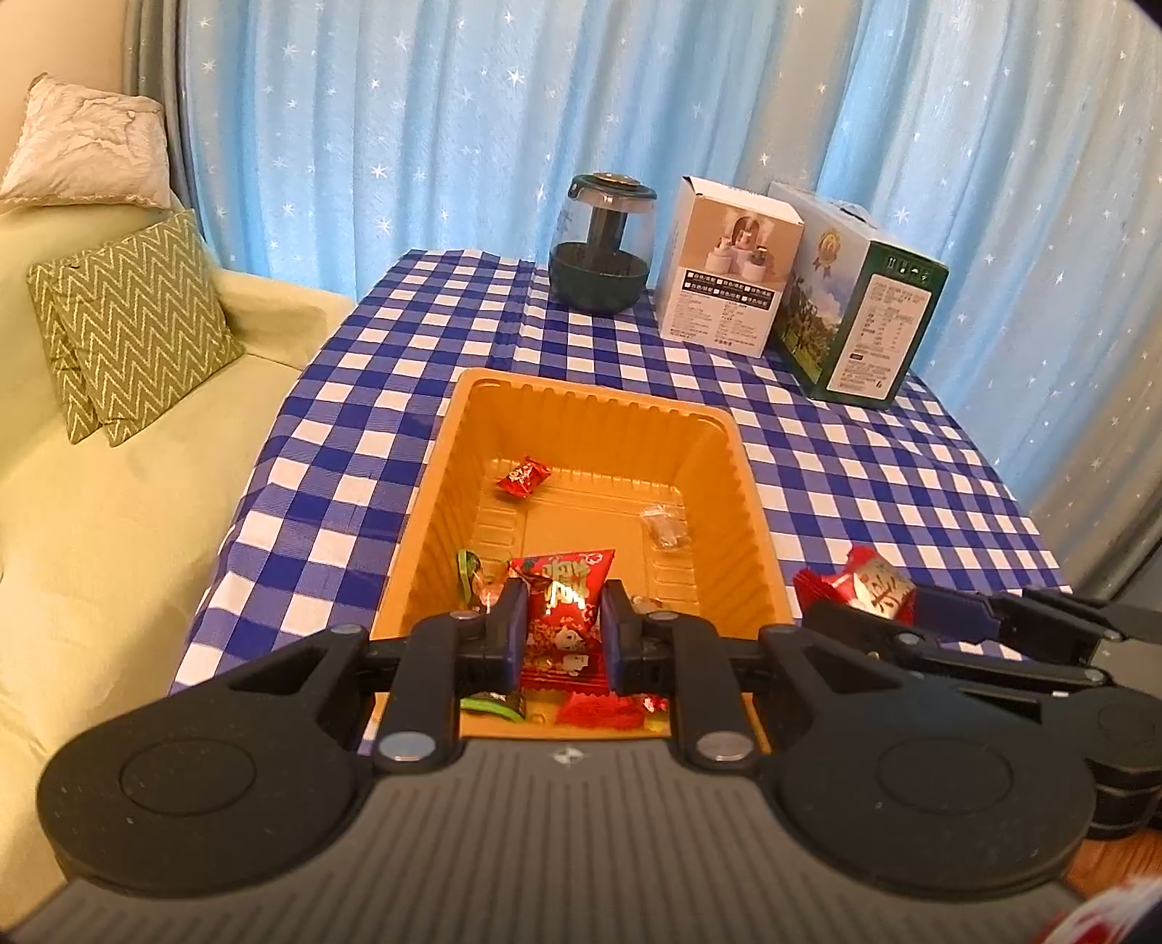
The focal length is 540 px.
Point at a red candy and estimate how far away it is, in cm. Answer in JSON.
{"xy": [523, 477], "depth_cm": 38.4}
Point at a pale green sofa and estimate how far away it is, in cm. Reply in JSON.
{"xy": [109, 508], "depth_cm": 66.2}
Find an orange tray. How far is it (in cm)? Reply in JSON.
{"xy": [595, 407], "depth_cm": 40.2}
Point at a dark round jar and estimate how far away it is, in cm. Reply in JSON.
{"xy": [599, 254], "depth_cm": 62.4}
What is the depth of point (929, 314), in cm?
50.7
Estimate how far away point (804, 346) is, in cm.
59.2
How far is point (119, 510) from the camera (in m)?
0.668
